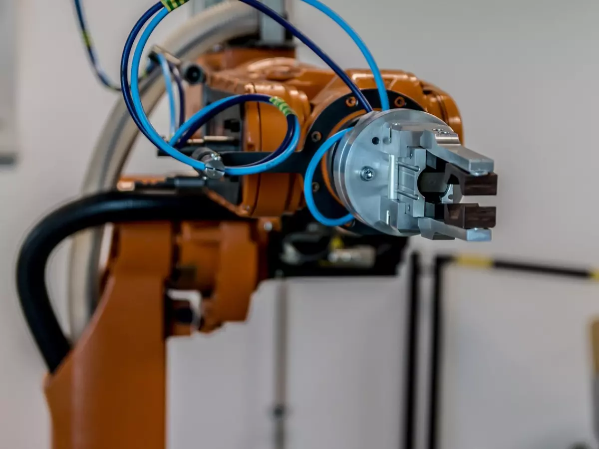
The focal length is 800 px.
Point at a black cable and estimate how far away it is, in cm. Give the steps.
Position in the image: (76, 224)
Endpoints: (20, 303), (196, 195)
Span in pixels = sqrt((196 - 20)**2 + (303 - 195)**2) = 206 px
Real span ~ 32.4 cm
Depth = focal length * real span / span in pixels = 800 * 32.4 / 206 = 125.8 cm
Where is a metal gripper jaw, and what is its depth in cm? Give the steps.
Position in the image: (414, 177)
Endpoints: (339, 144), (494, 213)
Span in pixels = sqrt((494 - 339)**2 + (213 - 144)**2) = 170 px
Real span ~ 18.8 cm
Depth = focal length * real span / span in pixels = 800 * 18.8 / 170 = 88.5 cm
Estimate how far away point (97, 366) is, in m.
1.259
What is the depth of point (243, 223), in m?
1.304
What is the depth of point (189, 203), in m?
1.272
